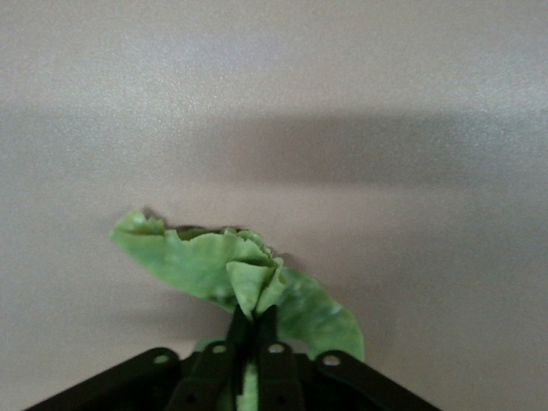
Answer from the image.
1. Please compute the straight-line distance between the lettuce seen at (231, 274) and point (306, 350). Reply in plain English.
They're about 5.5 centimetres apart.
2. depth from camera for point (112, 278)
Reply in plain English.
15.7 centimetres.
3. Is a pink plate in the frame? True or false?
False
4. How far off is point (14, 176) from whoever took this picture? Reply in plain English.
I'd say 14.5 centimetres.
